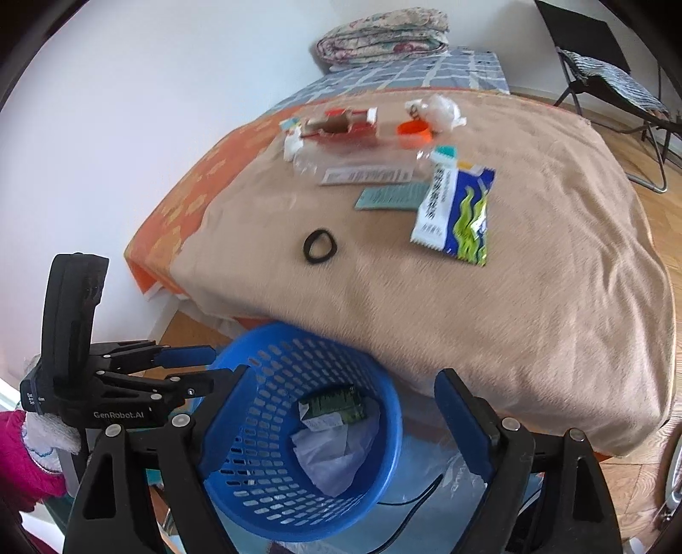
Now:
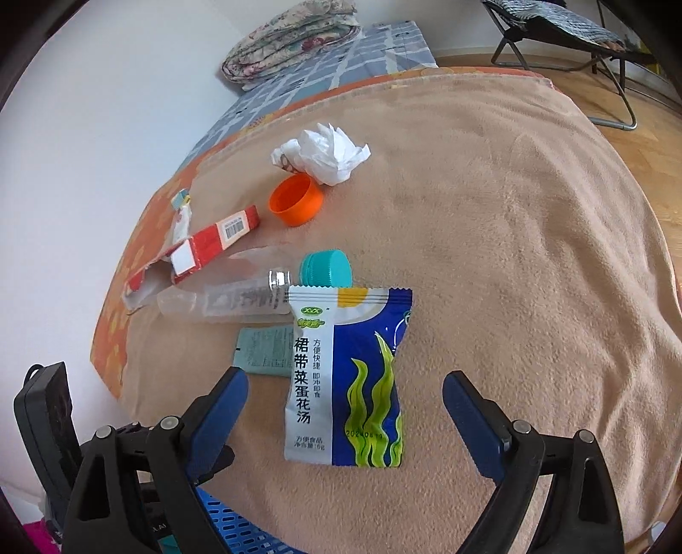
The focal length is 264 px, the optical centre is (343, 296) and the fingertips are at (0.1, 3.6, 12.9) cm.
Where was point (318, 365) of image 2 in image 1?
[448, 182]
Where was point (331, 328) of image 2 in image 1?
[456, 170]
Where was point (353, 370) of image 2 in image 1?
[465, 193]
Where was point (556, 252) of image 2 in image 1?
[569, 193]
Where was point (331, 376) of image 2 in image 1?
[454, 191]
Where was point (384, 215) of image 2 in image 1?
[472, 154]
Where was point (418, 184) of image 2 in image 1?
[494, 146]
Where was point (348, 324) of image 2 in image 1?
[464, 172]
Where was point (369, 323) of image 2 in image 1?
[475, 176]
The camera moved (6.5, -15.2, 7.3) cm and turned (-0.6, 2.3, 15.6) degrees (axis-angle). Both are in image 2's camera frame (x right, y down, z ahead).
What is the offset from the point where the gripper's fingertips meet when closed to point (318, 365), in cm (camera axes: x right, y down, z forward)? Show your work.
In image 1: (448, 182)
Lens distortion: too large to triangulate
Depth ≈ 12.7 cm
Right of the camera = (x − centre x) × depth ÷ focal length = (318 − 343) × 12.7 ÷ 264 = -1.2 cm
Down from the camera = (y − centre y) × depth ÷ focal length = (365 − 296) × 12.7 ÷ 264 = 3.3 cm
Offset = (right, down, depth) − fingertips = (-1.2, 3.3, 12.7) − (0.1, 3.6, 12.9) = (-1.3, -0.3, -0.2) cm
Between the fingers? yes
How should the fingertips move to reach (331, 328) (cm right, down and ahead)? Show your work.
In image 1: (456, 170)
Lens distortion: too large to triangulate
Depth ≈ 12.9 cm
Right of the camera = (x − centre x) × depth ÷ focal length = (331 − 343) × 12.9 ÷ 264 = -0.6 cm
Down from the camera = (y − centre y) × depth ÷ focal length = (328 − 296) × 12.9 ÷ 264 = 1.6 cm
Offset = (right, down, depth) − fingertips = (-0.6, 1.6, 12.9) − (0.1, 3.6, 12.9) = (-0.7, -2.0, 0.0) cm
Between the fingers? no
